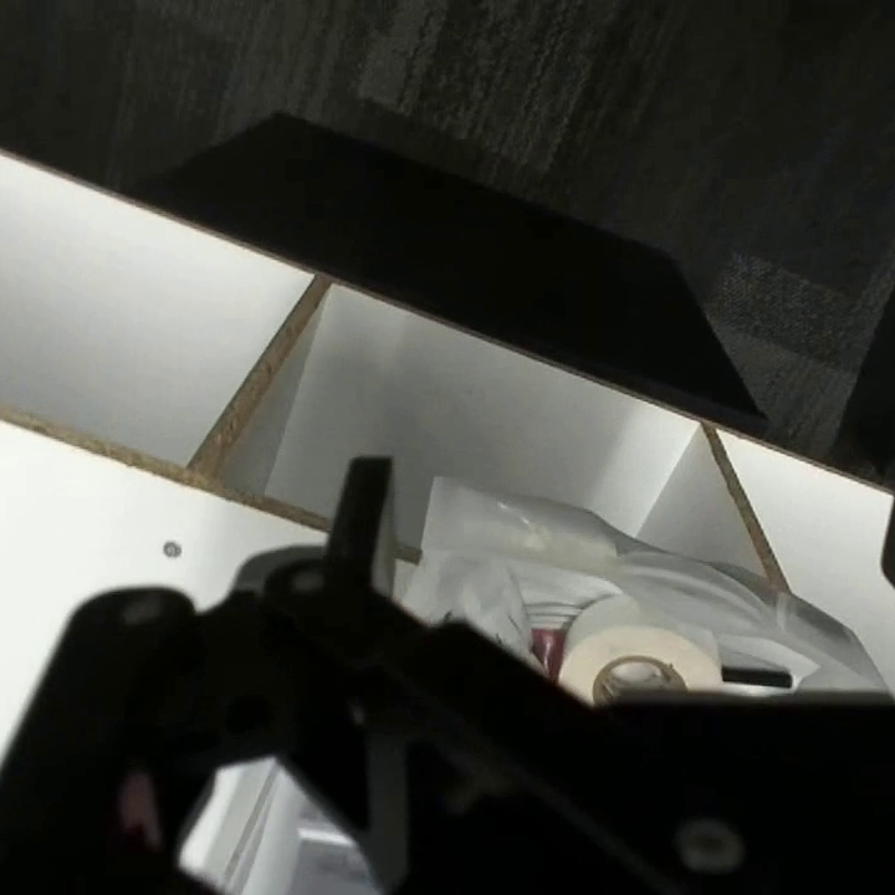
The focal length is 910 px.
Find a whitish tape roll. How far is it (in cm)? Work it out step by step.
Location: (632, 650)
Edges: (564, 655), (712, 637)
Span in the image = √((712 - 564)² + (655 - 637)²) = 149 px
Actual span ≈ 5.0 cm
Depth = focal length · actual span / span in the image = 910 · 5.0 / 149 = 30.5 cm
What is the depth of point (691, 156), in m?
1.062
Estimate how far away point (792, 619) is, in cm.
30.3
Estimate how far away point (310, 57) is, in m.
1.047
